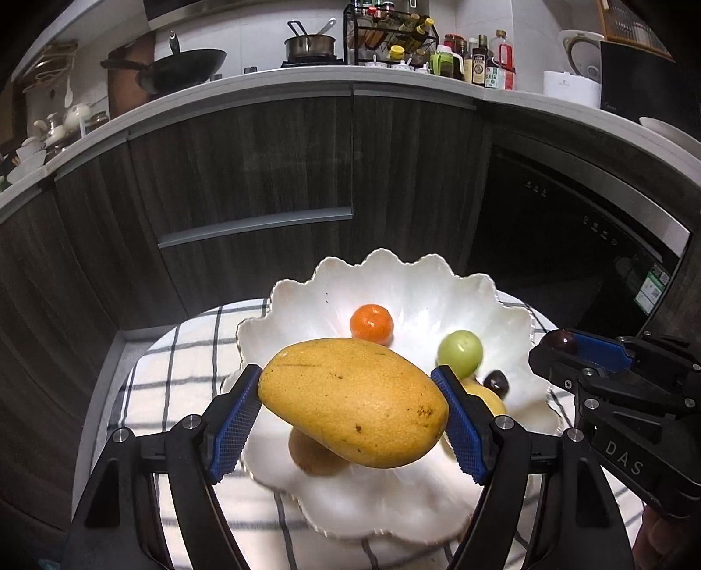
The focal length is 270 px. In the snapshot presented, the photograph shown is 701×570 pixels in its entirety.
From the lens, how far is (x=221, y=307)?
350 millimetres

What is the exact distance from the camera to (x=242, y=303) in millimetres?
356

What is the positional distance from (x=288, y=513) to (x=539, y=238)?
0.710 m

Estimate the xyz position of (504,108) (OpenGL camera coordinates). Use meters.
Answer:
(0.419, 0.509, -0.496)

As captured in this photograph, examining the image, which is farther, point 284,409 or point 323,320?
point 323,320

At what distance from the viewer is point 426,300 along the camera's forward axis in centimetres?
31.0

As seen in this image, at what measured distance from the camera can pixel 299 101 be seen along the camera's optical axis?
50.6 cm

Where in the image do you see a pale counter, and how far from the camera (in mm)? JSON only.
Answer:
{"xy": [307, 73], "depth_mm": 446}

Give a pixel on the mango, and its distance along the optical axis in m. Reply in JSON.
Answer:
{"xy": [353, 401], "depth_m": 0.082}

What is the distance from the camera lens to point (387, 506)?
15.1cm

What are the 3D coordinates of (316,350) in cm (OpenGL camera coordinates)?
(-1.2, -2.0, -10.1)

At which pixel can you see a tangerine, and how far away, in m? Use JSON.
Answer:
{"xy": [372, 322], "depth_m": 0.268}

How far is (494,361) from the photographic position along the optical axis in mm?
248

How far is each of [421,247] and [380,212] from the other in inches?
7.79

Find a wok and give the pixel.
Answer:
(183, 65)

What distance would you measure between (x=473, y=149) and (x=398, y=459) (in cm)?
83.5

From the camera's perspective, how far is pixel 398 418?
0.078m

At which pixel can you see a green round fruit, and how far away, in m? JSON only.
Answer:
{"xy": [460, 353], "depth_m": 0.231}

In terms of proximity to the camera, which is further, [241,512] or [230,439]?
[241,512]

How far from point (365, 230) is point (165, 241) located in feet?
1.990

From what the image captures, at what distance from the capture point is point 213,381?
259 millimetres

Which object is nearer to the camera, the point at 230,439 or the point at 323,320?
the point at 230,439

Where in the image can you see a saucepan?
(309, 44)
